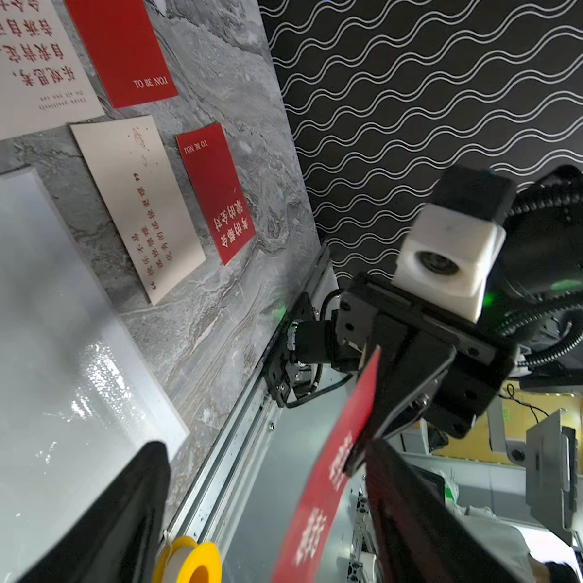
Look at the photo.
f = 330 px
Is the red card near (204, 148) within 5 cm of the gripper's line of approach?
No

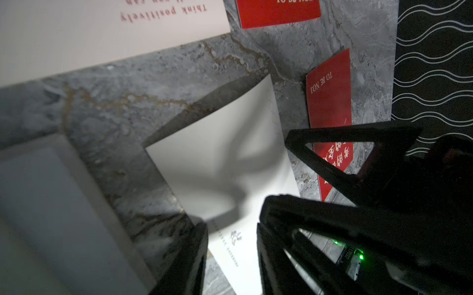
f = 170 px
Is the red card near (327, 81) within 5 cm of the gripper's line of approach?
No

